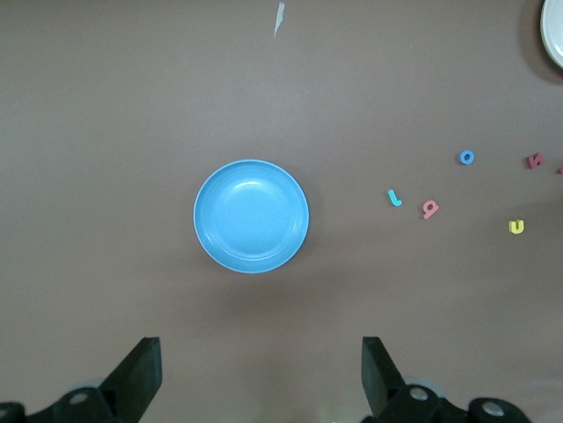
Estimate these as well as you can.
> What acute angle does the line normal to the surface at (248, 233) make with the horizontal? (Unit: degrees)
88°.
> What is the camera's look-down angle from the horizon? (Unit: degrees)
82°.
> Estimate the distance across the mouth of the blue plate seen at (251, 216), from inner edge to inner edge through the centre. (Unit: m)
0.18 m.
